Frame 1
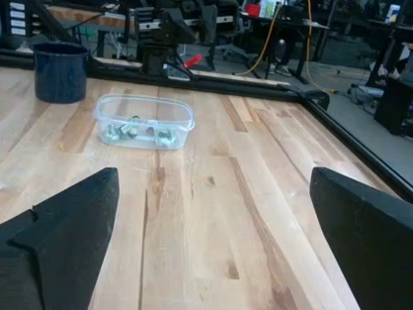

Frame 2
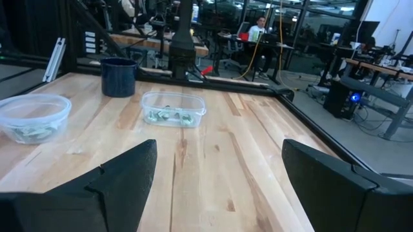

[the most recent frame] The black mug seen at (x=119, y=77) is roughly 8.6 centimetres across.
